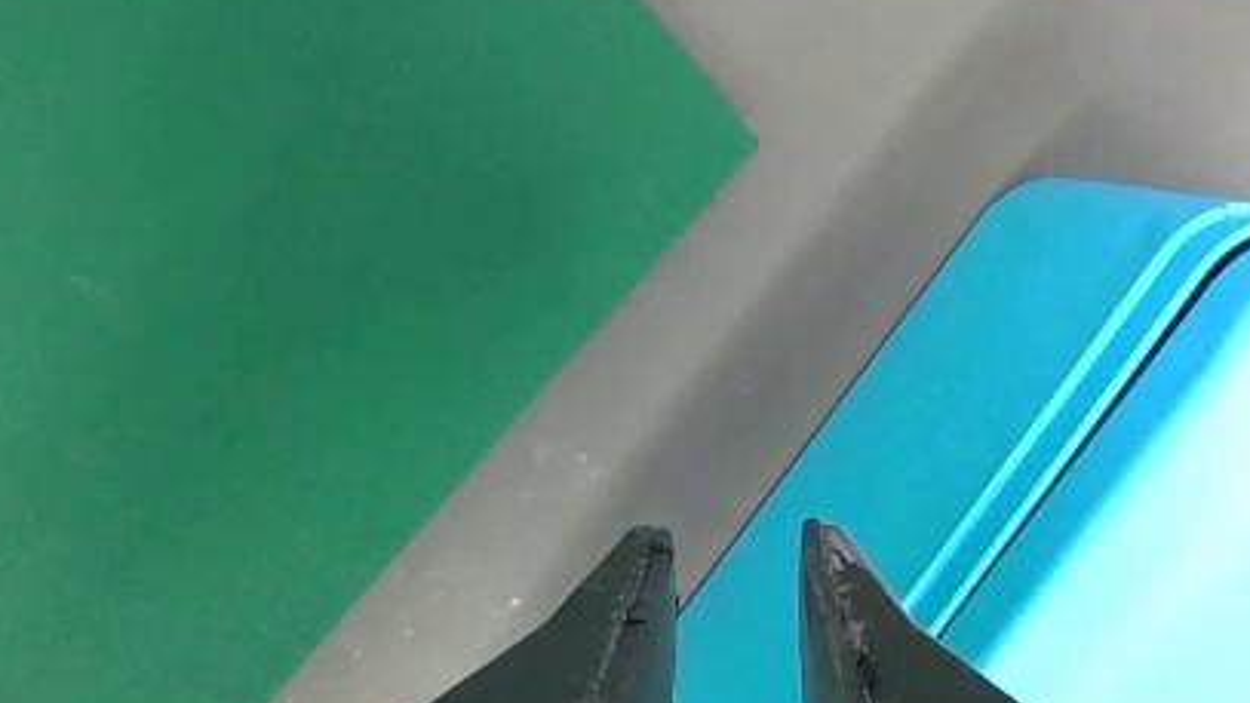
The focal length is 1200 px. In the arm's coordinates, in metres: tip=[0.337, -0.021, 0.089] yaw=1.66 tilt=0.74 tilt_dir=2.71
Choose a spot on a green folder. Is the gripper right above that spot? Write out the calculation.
Green folder: pixel (207, 136)
Going straight down, the gripper lands at: (564, 417)
Error right in the picture ≈ -0.055 m
Error up in the picture ≈ 0.051 m
Picture right, in the arm's axes = (cos(yaw), sin(yaw)) = (cos(1.66), sin(1.66)) = (-0.089, 0.996)
Picture up, in the arm's axes = (-sin(yaw), cos(yaw)) = (-0.996, -0.089)
Move = error right * picture right + error up * picture up = -0.055 * (-0.089, 0.996) + 0.051 * (-0.996, -0.089) = (-0.046, -0.059) m
New position = tip + move = (0.337, -0.021) + (-0.046, -0.059) = (0.291, -0.080) m
Length of the move = sqrt((-0.046)^2 + (-0.059)^2) = 0.075 m
Lined up (within 0.02 m)? 0.075 >= 0.02, so no
